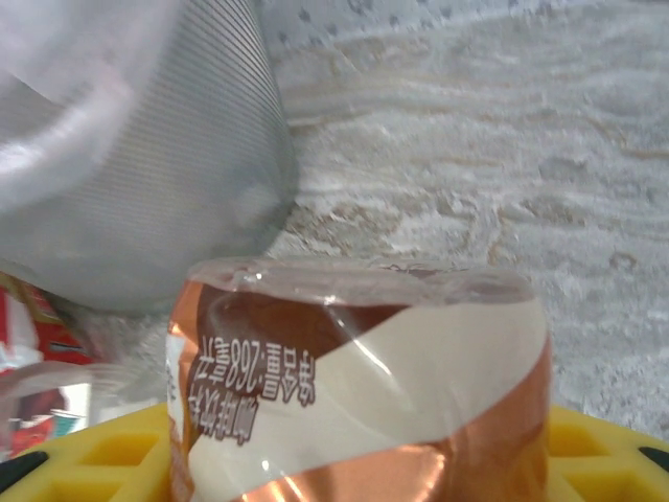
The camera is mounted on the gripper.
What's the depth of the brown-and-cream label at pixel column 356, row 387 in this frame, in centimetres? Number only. 5.2
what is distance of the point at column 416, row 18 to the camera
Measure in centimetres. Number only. 40.7
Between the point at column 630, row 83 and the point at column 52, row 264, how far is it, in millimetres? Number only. 410
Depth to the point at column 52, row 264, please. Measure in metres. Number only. 0.197
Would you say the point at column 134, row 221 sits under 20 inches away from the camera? Yes
